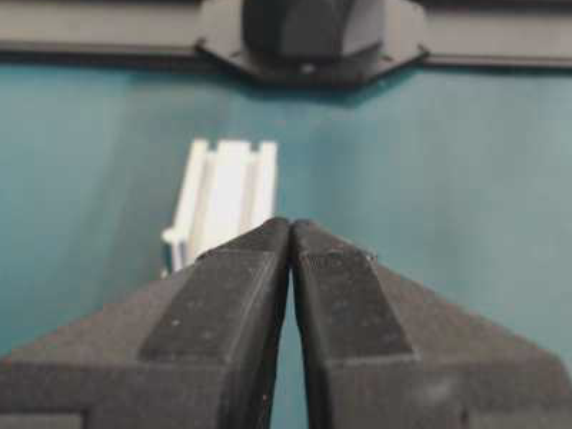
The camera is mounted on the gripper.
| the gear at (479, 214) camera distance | not found |
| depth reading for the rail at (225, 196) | 60 centimeters |
